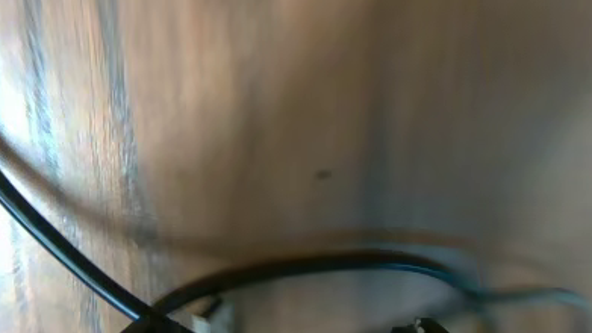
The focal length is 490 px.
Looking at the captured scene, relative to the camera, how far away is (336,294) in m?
0.143

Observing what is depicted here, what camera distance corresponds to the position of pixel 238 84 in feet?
0.397

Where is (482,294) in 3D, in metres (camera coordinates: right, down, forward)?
(0.061, 0.042, 0.162)

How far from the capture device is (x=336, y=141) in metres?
0.133

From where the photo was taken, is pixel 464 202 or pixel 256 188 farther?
pixel 464 202

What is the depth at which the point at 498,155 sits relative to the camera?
0.153 meters

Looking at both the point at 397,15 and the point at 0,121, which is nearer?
the point at 0,121

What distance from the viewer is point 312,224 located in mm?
135

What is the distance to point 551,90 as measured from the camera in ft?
0.509

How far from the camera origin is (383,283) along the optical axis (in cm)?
14.8

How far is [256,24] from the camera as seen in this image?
0.120m

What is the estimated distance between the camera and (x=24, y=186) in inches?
4.29

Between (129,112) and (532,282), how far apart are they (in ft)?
0.464

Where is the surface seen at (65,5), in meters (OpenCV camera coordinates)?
(-0.050, -0.035, 0.105)

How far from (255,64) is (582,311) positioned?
0.495ft

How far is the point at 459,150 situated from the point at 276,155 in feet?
0.188

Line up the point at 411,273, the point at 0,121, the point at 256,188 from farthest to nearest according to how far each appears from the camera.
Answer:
the point at 411,273, the point at 256,188, the point at 0,121

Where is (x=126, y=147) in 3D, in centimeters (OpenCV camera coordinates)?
(-4.0, -0.4, 11.5)

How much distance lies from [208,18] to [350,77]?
40 mm

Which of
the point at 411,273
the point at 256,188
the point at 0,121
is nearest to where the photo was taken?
the point at 0,121

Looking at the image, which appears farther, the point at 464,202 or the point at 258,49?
the point at 464,202

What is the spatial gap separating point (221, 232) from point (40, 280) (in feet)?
0.145

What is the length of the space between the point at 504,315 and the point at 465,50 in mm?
91
